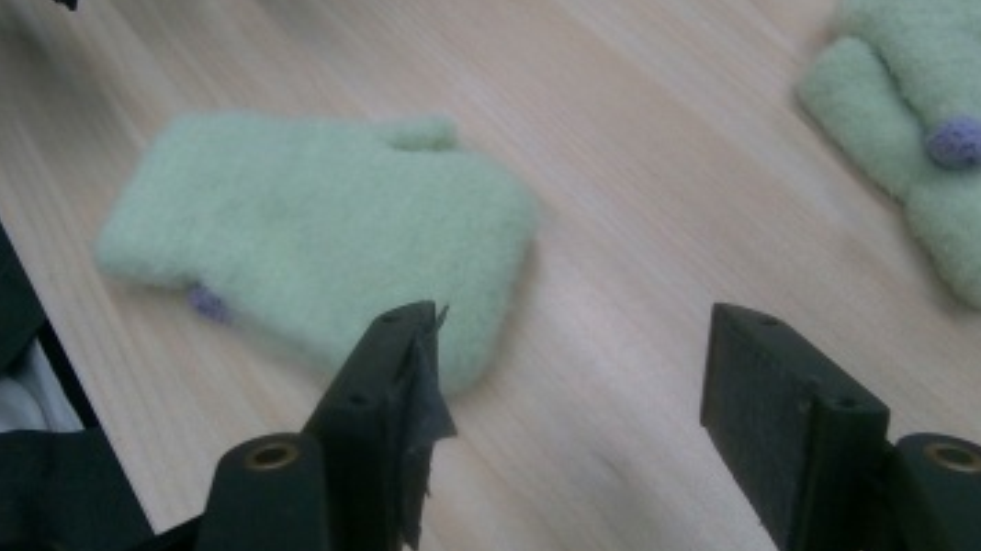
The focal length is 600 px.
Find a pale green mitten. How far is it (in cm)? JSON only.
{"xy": [321, 221], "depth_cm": 15.2}
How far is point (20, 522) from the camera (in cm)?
22.0
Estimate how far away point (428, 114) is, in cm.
19.3
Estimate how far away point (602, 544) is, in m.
0.14
